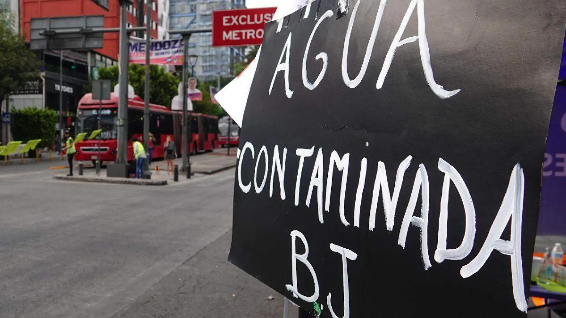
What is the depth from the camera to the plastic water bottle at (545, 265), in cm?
264.1
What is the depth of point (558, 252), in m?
2.84
